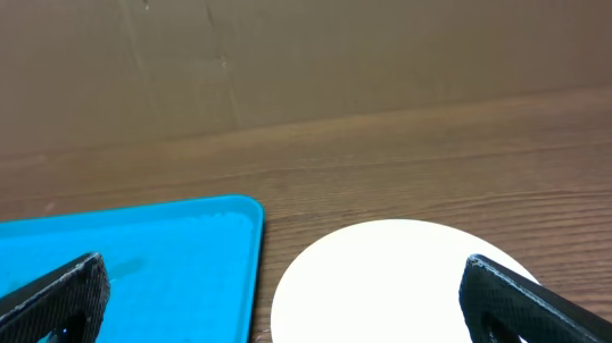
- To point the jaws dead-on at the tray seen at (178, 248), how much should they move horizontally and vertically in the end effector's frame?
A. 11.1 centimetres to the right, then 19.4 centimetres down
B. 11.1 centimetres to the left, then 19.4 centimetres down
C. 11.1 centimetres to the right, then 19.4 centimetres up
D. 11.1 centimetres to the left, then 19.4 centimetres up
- B.
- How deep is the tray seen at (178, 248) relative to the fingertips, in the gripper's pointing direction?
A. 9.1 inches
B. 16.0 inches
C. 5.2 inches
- A.
